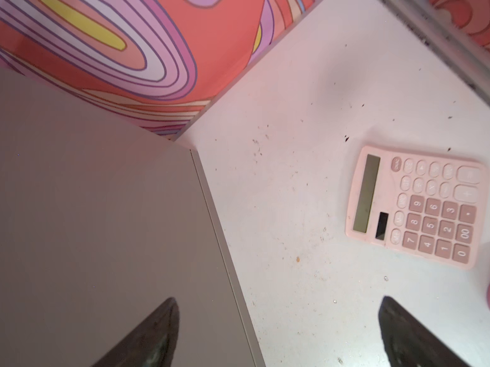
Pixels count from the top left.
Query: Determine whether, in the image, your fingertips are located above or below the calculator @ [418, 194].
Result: below
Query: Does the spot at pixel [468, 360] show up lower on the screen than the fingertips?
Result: yes
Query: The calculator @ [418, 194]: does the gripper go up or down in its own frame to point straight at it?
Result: down
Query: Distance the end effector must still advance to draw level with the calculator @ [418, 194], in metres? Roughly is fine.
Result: 0.17
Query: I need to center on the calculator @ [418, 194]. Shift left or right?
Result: right
